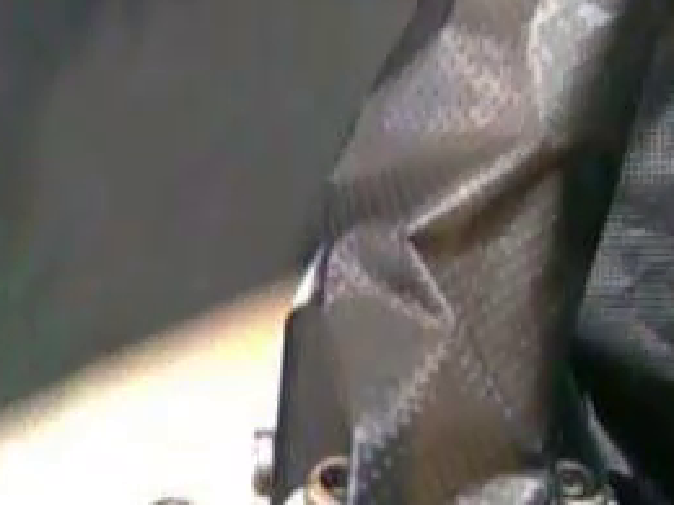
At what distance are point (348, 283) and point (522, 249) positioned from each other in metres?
0.021

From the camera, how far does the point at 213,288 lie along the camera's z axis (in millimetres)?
295

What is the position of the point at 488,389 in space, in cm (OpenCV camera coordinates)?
(1.7, 1.1, 9.2)

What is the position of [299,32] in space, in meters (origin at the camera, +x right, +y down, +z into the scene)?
(-0.013, -0.058, 0.295)

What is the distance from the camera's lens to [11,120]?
25.2 centimetres

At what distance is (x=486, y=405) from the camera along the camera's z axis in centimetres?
9.2

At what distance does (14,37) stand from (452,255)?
0.639 feet

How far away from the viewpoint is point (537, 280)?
94mm

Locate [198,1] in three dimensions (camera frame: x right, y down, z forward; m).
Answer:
(-0.045, -0.062, 0.276)

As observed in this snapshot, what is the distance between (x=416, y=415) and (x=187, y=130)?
0.203m

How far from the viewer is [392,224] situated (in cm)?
9.8

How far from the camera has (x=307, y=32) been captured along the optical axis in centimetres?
29.6

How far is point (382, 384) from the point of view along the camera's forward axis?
0.093 m

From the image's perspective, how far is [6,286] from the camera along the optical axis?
0.845ft

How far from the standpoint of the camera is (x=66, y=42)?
0.256 m
